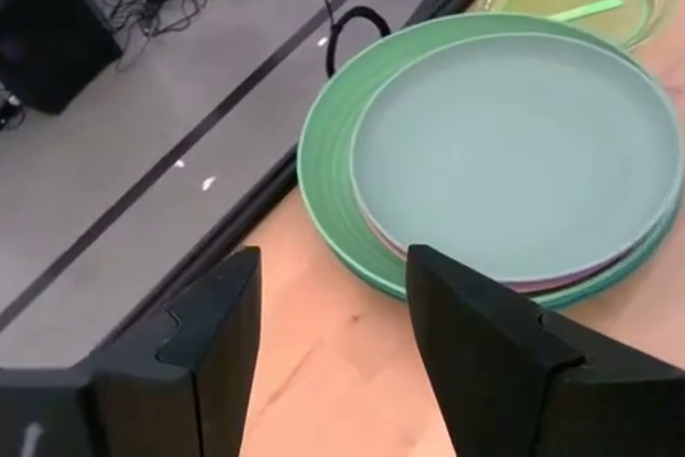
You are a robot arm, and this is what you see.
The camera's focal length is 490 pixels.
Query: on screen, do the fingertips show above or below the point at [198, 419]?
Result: above
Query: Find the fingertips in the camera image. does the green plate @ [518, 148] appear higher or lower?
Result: higher
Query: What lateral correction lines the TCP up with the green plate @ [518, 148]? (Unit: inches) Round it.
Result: 6 to the right
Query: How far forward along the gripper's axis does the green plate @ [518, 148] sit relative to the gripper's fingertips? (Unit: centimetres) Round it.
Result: 23
